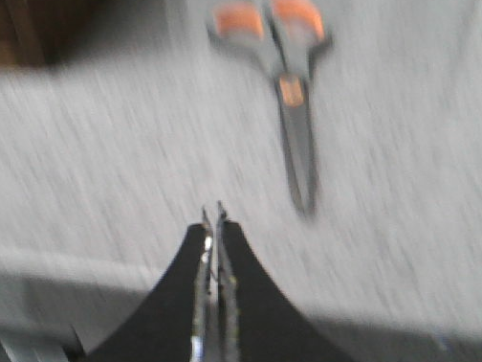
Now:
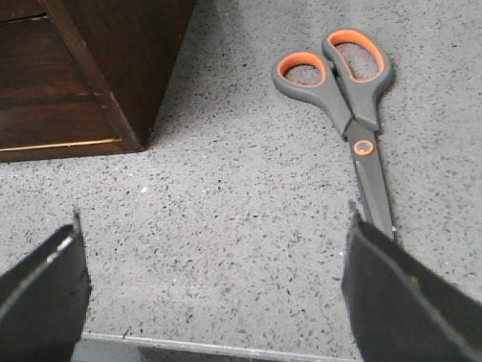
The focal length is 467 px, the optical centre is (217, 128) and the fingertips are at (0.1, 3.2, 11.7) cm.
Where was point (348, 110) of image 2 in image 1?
[281, 64]
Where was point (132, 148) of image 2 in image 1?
[31, 61]
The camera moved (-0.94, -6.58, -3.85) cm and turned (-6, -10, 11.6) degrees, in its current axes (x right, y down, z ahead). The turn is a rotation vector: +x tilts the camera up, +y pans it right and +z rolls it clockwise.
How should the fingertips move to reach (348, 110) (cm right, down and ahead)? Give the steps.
Match in image 1: (281, 64)
Lens distortion: small
Without the rotation = (281, 64) rotated by (6, 10, -11.6) degrees = (348, -11)
Disparity in y = -11 - 110 = -121 px
Pixels from centre = -11 - 128 = -139 px
Depth = (focal length * move down - pixels from centre * move ahead) / disparity = (467 * (-6.58) - (-139) * (-3.85)) / (-121) = (-3072.86 - 535.15) / (-121) = -3608.01 / (-121) = 29.8 cm
Right of the camera = (x - centre x) * depth / focal length = (348 - 217) * 29.8 / 467 = 8.4 cm
Down from the camera = (y - centre y) * depth / focal length = (110 - 128) * 29.8 / 467 = -1.1 cm
From the fingertips = (right, down, depth) - fingertips = (8.4, -1.1, 29.8) - (0.1, 3.2, 11.7) = (8.3, -4.3, 18.1) cm
Between the fingers? no
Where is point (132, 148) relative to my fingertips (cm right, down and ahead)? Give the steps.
Match in image 1: (31, 61)
Lens distortion: small
Without the rotation = (31, 61) rotated by (6, 10, -11.6) degrees = (104, 45)
Disparity in y = 45 - 148 = -103 px
Pixels from centre = 45 - 128 = -83 px
Depth = (focal length * move down - pixels from centre * move ahead) / disparity = (467 * (-6.58) - (-83) * (-3.85)) / (-103) = (-3072.86 - 319.55) / (-103) = -3392.41 / (-103) = 32.9 cm
Right of the camera = (x - centre x) * depth / focal length = (132 - 217) * 32.9 / 467 = -6.0 cm
Down from the camera = (y - centre y) * depth / focal length = (148 - 128) * 32.9 / 467 = 1.4 cm
From the fingertips = (right, down, depth) - fingertips = (-6.0, 1.4, 32.9) - (0.1, 3.2, 11.7) = (-6.1, -1.8, 21.2) cm
Between the fingers? no
